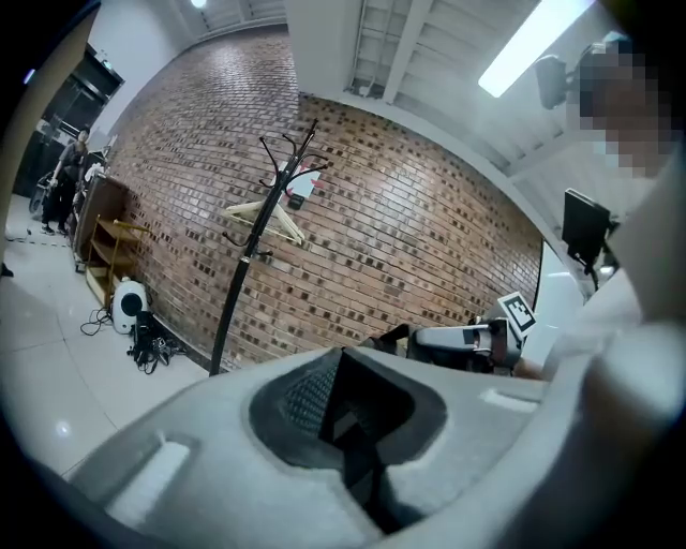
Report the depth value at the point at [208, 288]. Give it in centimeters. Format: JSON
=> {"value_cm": 95.0}
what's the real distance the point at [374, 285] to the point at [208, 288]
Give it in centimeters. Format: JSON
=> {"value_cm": 115.7}
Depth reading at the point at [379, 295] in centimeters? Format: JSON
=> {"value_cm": 103.1}
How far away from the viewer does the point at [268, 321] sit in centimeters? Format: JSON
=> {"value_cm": 98.0}
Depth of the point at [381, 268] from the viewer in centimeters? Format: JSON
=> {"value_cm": 103.3}
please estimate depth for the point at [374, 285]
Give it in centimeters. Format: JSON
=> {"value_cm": 102.9}
